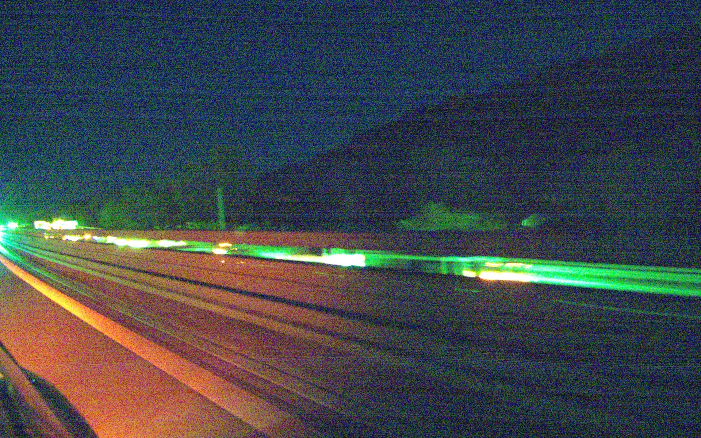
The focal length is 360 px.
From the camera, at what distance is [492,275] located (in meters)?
2.41

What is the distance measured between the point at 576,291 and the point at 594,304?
0.35ft

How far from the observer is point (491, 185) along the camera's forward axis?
40167mm

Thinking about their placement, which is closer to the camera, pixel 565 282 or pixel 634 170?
pixel 565 282

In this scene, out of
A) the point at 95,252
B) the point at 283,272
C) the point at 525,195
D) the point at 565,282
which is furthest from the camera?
the point at 525,195

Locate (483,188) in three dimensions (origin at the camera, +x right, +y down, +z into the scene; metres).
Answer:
(14.68, -2.99, 38.50)

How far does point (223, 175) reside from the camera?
7819 centimetres

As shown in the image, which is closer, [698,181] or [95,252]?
[95,252]

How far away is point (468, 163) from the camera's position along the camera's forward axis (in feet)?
136

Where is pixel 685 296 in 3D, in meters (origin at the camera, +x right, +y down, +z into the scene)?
(1.57, 0.35, 1.68)

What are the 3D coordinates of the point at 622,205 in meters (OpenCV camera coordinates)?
(28.19, -1.20, 36.96)

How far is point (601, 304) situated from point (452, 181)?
40.5 metres

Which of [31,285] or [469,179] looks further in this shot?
[469,179]

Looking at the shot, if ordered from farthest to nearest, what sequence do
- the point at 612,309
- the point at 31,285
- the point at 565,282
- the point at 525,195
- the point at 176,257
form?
1. the point at 525,195
2. the point at 176,257
3. the point at 31,285
4. the point at 565,282
5. the point at 612,309

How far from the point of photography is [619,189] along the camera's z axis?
3388 cm

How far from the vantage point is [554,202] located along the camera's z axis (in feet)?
238

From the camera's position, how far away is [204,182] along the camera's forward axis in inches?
3071

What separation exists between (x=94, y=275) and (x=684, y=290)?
12515mm

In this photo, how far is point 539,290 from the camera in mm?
2106

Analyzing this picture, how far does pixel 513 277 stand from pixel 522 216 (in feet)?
249

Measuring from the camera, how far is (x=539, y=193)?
68805mm

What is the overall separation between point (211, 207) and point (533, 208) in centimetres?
6633

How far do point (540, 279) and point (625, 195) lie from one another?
4282 centimetres
